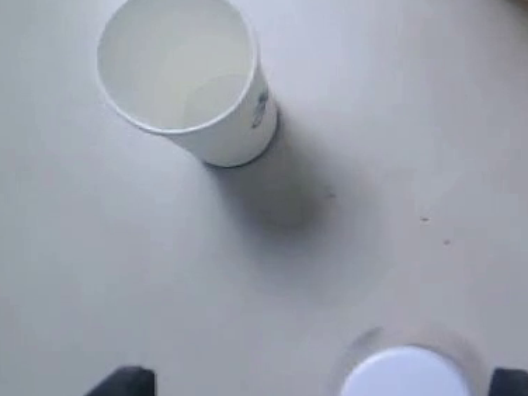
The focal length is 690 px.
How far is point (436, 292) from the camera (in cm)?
34.9
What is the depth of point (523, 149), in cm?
35.6
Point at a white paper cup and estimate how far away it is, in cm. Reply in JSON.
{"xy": [181, 75], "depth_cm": 36.8}
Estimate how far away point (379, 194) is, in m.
0.364
